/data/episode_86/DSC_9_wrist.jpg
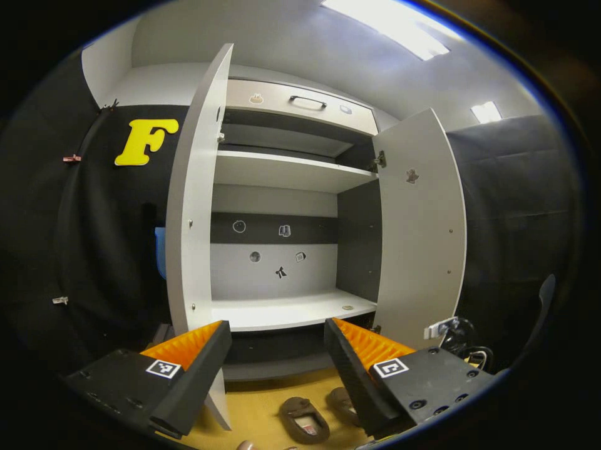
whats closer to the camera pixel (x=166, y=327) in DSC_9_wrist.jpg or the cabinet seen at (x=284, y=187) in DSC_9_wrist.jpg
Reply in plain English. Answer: For pixel (x=166, y=327) in DSC_9_wrist.jpg versus the cabinet seen at (x=284, y=187) in DSC_9_wrist.jpg, closer to the camera is pixel (x=166, y=327) in DSC_9_wrist.jpg.
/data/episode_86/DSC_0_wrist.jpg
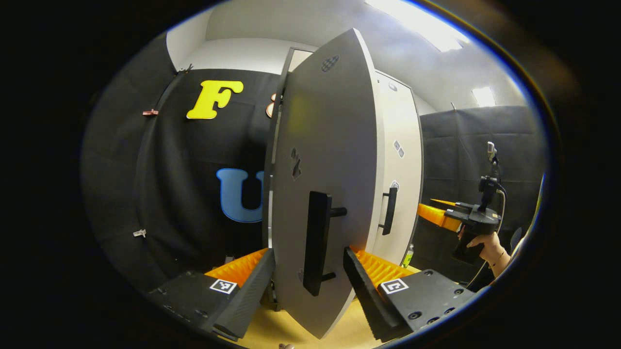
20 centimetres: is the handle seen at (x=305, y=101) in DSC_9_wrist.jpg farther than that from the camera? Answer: Yes
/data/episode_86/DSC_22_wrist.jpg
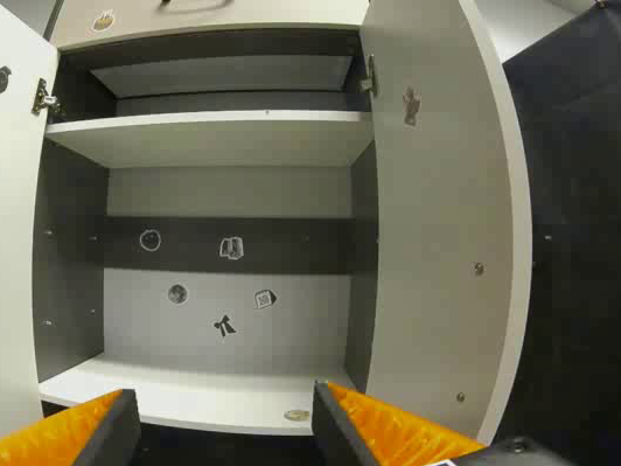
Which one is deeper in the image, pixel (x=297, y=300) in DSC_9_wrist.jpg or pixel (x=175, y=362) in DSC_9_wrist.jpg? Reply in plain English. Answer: Of the two, pixel (x=175, y=362) in DSC_9_wrist.jpg and pixel (x=297, y=300) in DSC_9_wrist.jpg, the farther is pixel (x=297, y=300) in DSC_9_wrist.jpg.
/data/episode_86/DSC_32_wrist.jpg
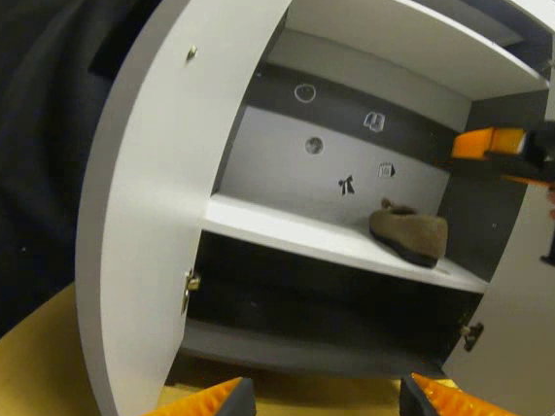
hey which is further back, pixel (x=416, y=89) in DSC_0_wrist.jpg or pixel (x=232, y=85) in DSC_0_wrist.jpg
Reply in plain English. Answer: Of pixel (x=416, y=89) in DSC_0_wrist.jpg and pixel (x=232, y=85) in DSC_0_wrist.jpg, the camera is farther from pixel (x=416, y=89) in DSC_0_wrist.jpg.
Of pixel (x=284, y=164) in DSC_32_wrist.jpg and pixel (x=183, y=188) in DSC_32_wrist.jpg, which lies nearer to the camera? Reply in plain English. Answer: Depth-wise, of pixel (x=284, y=164) in DSC_32_wrist.jpg and pixel (x=183, y=188) in DSC_32_wrist.jpg, the nearer is pixel (x=183, y=188) in DSC_32_wrist.jpg.
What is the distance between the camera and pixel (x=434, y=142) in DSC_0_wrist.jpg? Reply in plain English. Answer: Pixel (x=434, y=142) in DSC_0_wrist.jpg lies at roughly 98.7 centimetres from the camera.
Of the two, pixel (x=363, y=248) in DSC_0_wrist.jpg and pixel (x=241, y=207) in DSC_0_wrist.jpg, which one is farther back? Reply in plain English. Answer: When pixel (x=363, y=248) in DSC_0_wrist.jpg and pixel (x=241, y=207) in DSC_0_wrist.jpg are compared by camera distance, the farther is pixel (x=241, y=207) in DSC_0_wrist.jpg.
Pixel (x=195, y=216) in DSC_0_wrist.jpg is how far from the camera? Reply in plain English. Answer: Relative to the camera, pixel (x=195, y=216) in DSC_0_wrist.jpg sits at a depth of 63.5 centimetres.
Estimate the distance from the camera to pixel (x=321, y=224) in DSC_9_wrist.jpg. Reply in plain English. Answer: The distance between the camera and pixel (x=321, y=224) in DSC_9_wrist.jpg comes out to 78.6 centimetres.
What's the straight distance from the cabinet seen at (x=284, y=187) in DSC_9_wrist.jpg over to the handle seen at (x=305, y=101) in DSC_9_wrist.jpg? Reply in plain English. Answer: A string stretched from the cabinet seen at (x=284, y=187) in DSC_9_wrist.jpg to the handle seen at (x=305, y=101) in DSC_9_wrist.jpg would measure 36.2 centimetres.
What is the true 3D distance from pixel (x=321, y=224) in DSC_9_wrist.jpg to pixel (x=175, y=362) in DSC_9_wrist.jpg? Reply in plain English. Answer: The vector from pixel (x=321, y=224) in DSC_9_wrist.jpg to pixel (x=175, y=362) in DSC_9_wrist.jpg has a length of 73.9 centimetres.
